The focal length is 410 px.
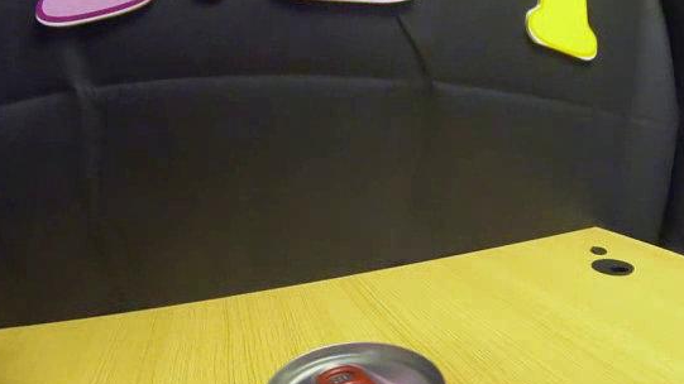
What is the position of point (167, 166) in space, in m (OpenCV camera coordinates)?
(-0.164, -0.033, 0.357)

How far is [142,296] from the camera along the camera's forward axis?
0.390 metres

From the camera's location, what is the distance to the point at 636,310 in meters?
0.308

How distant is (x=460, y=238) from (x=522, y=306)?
150 mm

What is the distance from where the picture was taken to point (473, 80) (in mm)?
412

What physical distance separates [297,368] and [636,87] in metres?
0.650

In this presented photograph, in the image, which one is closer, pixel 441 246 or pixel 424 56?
pixel 424 56

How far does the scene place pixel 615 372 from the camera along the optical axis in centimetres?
22.3

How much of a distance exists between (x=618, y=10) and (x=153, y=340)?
2.490 ft

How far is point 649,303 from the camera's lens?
1.038 feet

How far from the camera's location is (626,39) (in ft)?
1.500

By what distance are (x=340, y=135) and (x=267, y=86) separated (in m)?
0.091

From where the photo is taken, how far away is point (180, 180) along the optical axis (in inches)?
14.37

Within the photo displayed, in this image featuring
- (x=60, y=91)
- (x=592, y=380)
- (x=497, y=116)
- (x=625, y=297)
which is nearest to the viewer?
(x=592, y=380)

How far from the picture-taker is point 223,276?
0.411 metres

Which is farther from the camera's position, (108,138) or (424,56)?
(424,56)

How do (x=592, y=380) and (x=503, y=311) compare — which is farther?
(x=503, y=311)

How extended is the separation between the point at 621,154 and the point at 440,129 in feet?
1.097

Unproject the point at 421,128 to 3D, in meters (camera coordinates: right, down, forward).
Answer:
(0.082, -0.078, 0.416)

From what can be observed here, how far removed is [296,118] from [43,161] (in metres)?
0.253

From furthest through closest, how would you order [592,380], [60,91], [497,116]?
[497,116] > [60,91] > [592,380]

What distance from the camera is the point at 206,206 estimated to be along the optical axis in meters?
0.381

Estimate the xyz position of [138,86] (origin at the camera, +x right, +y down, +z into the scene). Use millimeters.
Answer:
(-183, -115, 323)
